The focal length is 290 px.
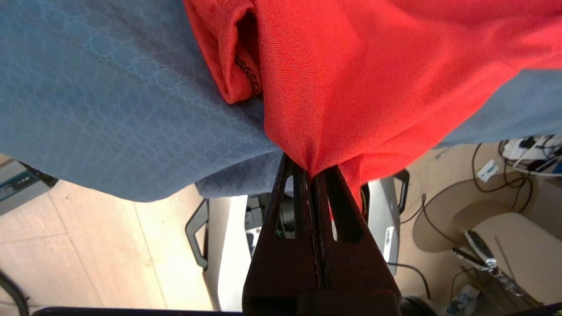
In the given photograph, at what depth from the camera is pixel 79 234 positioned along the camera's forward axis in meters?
0.828

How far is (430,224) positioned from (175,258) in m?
1.026

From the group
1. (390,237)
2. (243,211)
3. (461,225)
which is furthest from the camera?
(461,225)

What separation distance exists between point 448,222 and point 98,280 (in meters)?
1.353

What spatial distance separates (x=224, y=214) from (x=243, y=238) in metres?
0.082

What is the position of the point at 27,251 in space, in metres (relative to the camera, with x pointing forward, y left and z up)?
(0.811, 0.717, -0.255)

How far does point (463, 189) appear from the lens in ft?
3.838

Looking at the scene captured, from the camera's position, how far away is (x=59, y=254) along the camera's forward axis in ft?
2.748

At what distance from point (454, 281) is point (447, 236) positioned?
347 mm

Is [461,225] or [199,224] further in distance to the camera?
[461,225]

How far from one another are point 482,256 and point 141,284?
97.6cm

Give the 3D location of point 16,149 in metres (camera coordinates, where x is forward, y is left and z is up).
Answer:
(0.187, 0.173, 0.008)

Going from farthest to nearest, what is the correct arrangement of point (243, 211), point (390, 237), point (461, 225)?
point (461, 225)
point (390, 237)
point (243, 211)

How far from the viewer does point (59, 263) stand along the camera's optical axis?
851 millimetres

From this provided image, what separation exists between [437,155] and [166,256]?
1.018m

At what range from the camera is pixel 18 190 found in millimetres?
699

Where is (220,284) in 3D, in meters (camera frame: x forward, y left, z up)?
(0.726, 0.152, -0.310)

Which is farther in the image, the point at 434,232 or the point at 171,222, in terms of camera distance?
the point at 434,232

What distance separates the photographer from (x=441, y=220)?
1.221 metres

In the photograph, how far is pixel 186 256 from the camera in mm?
971

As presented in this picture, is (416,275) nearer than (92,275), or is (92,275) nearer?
(92,275)

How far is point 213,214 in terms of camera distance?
65.1 cm

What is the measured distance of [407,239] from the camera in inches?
48.32
